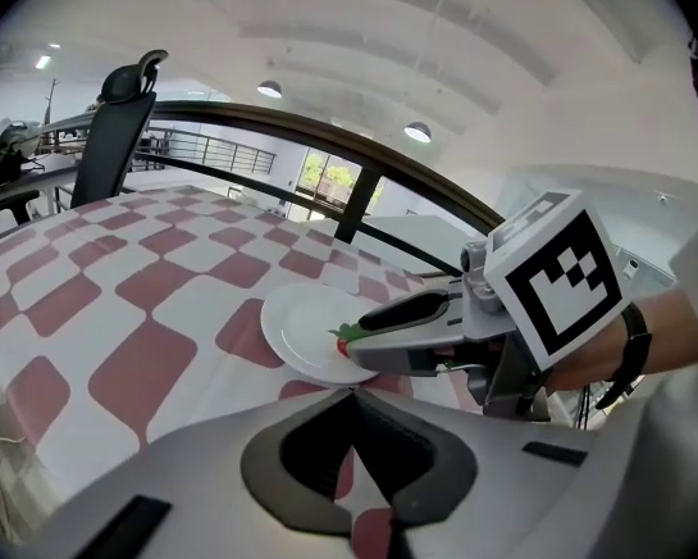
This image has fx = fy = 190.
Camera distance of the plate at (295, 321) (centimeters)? 20.2 cm, roughly.
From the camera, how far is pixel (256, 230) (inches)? 15.0 in from the camera.
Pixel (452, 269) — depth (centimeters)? About 64.2 cm from the camera.
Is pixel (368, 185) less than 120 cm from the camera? yes
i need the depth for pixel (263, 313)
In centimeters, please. About 18.3 cm.
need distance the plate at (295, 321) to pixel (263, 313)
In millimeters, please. It comes to 36 mm.
